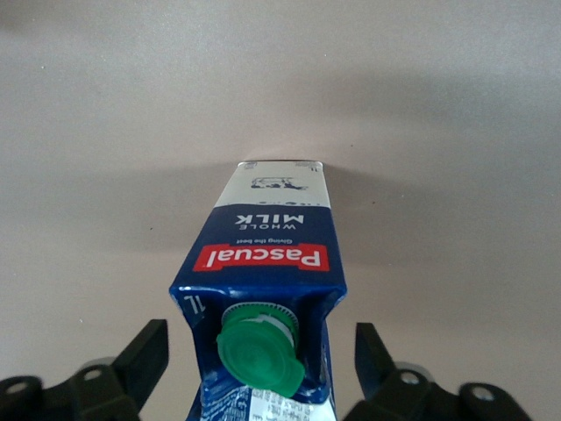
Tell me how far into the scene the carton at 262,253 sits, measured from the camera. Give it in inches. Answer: It's roughly 5.8 inches from the lens.
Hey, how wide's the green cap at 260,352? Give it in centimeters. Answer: Roughly 2.9 centimeters.
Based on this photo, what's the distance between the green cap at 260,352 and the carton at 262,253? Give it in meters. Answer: Roughly 0.041 meters.
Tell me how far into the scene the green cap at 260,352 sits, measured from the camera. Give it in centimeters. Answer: The depth is 12.2 centimeters.
